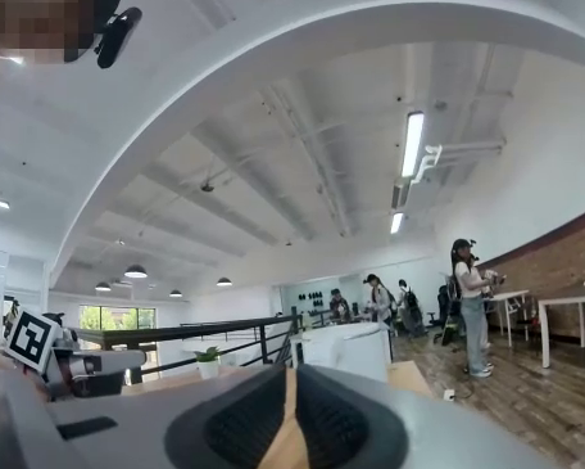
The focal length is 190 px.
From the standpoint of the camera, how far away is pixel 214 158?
10.936ft

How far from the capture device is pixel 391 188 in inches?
169.79

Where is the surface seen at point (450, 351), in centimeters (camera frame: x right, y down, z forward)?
(277.2, 190.8, 237.2)

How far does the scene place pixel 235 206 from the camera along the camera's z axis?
194.77 inches

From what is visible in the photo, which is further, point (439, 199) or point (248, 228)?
point (248, 228)

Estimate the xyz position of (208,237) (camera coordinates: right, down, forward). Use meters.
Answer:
(-2.819, 0.035, 6.234)

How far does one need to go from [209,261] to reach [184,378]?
22.760ft

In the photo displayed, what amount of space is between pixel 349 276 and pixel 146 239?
6.599 metres

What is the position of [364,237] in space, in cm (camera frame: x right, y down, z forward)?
(241.2, 4.6, 623.4)

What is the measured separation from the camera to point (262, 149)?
327.3 cm

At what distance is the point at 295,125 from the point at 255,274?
523.1 centimetres

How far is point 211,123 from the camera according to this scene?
2.683 m

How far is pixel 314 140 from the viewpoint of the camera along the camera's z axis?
294.6 centimetres

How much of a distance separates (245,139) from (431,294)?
6.045 meters

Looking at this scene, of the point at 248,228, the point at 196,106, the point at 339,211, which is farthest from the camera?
the point at 248,228

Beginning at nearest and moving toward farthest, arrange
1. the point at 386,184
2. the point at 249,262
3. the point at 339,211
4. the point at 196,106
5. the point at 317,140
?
the point at 196,106 < the point at 317,140 < the point at 386,184 < the point at 339,211 < the point at 249,262

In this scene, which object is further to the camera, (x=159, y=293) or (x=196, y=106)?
(x=159, y=293)

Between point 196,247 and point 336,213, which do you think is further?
point 196,247

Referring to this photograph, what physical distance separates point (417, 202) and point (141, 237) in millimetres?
7794

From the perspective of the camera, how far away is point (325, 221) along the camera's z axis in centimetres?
606.9

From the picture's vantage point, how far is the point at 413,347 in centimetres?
323.6

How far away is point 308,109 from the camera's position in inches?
100.19

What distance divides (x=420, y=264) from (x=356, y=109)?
4.809m
